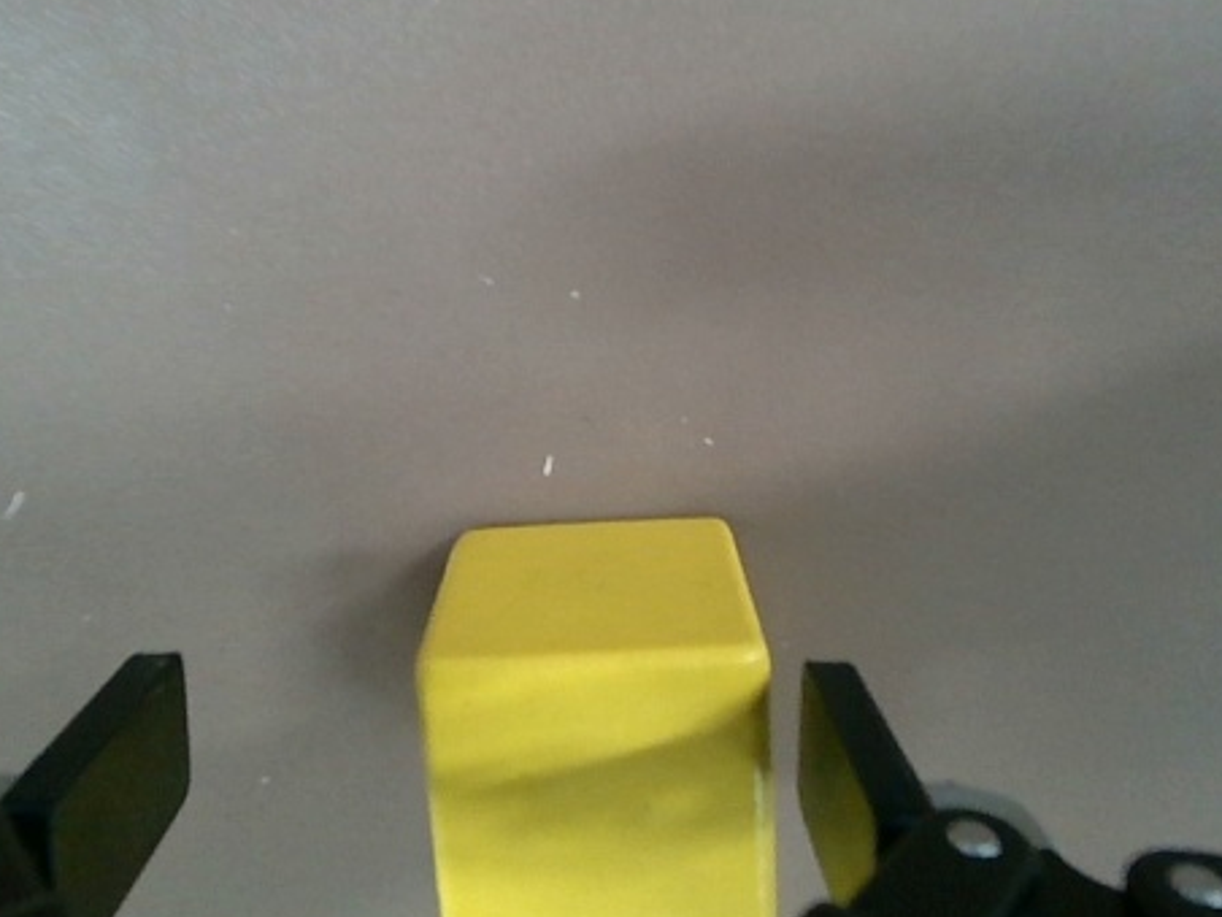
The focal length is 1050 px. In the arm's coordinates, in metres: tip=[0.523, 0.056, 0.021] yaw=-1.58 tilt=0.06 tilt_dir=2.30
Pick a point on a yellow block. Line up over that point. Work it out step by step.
Yellow block: at (593, 737)
Going straight down, the gripper lands at: (503, 688)
Error right in the image ≈ 0.015 m
Error up in the image ≈ 0.003 m
Image right, in the arm's axes = (cos(yaw), sin(yaw)) = (cos(-1.58), sin(-1.58)) = (-0.009, -1.000)
Image up, in the arm's axes = (-sin(yaw), cos(yaw)) = (1.000, -0.009)
Move = error right × image right + error up × image up = 0.015 × (-0.009, -1.000) + 0.003 × (1.000, -0.009) = (0.003, -0.015) m
Goal = tip + move = (0.523, 0.056) + (0.003, -0.015) = (0.526, 0.041) m
Distance to move = √(0.003² + (-0.015)²) = 0.015 m
Lined up before the move (within 0.02 m)? 0.015 < 0.02, so yes
